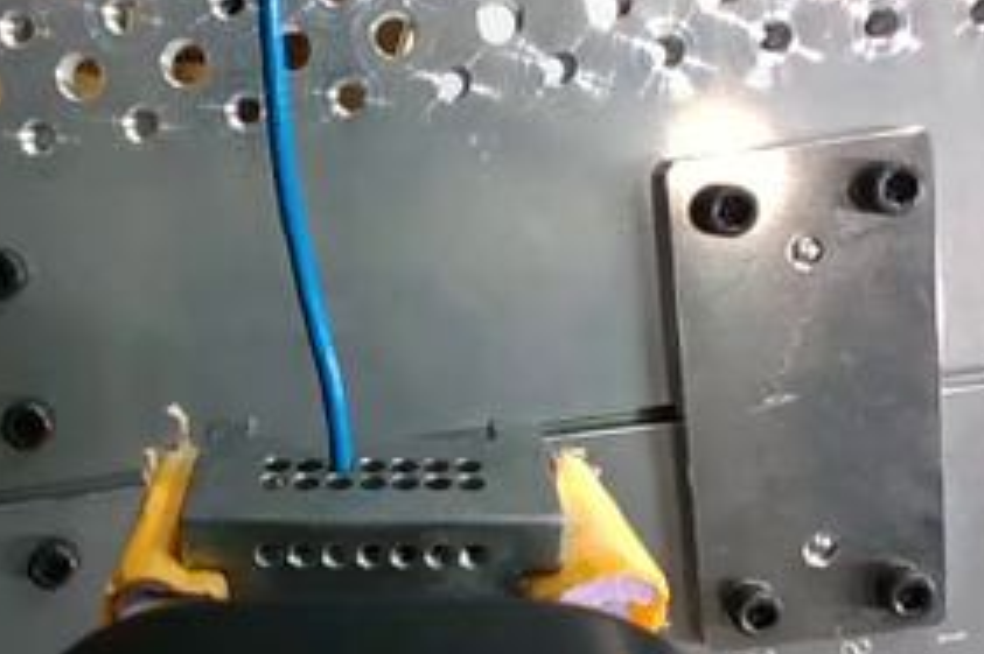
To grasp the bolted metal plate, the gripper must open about 5.1 cm.
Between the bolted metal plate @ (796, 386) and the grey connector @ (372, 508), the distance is 12.9 cm.
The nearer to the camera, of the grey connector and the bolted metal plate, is the grey connector.
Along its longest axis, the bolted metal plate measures 10.0 cm.
